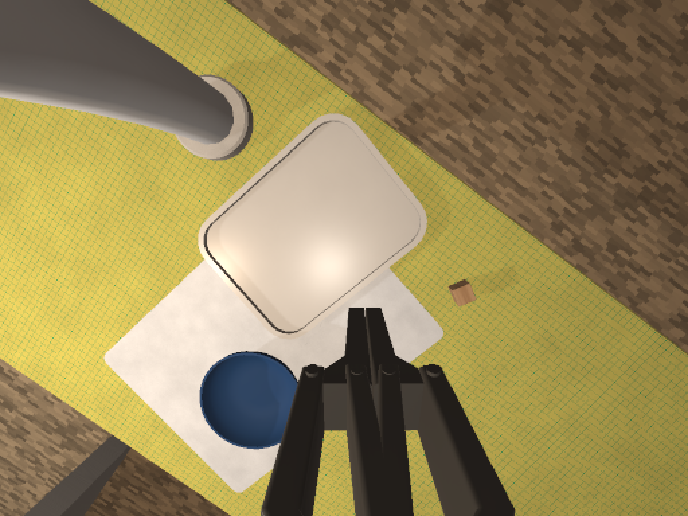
**Question:** Could you tell me how far apart pixel (73, 297) and the cube @ (461, 292) really are?
**Answer:** About 49.9 cm, straight-line.

**Question:** Could you tell me how far apart the bowl @ (247, 398) and the tray @ (312, 227) really are?
**Answer:** About 24.5 cm, straight-line.

**Question:** Could you tell me how far apart pixel (175, 457) and pixel (612, 90) really are?
**Answer:** About 148.8 cm, straight-line.

**Question:** Could you tell me how far apart pixel (516, 329) and pixel (356, 157) really are?
**Answer:** About 28.6 cm, straight-line.

**Question:** Could you tell me how far apart pixel (245, 222) and pixel (624, 336) really are?
**Answer:** About 48.1 cm, straight-line.

**Question:** In this picture, how far from the camera is the bowl @ (247, 398)?
**Answer:** About 43.8 cm.

